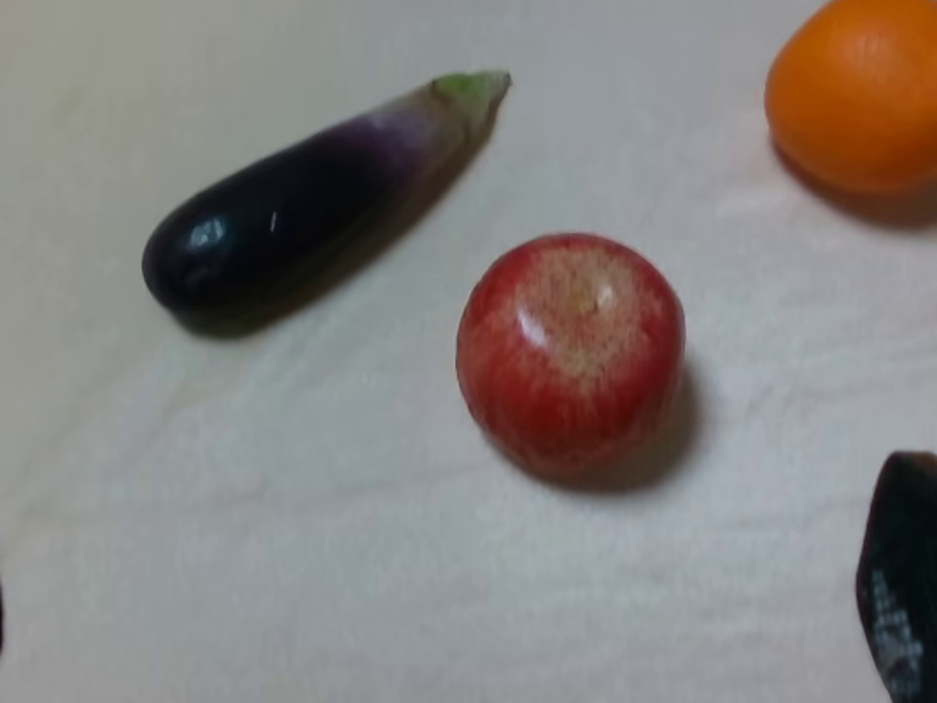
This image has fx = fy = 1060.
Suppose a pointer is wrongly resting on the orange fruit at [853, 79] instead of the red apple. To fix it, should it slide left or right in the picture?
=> left
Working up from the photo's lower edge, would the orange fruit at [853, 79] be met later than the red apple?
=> yes
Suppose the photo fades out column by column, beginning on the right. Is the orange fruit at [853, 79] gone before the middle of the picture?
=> yes
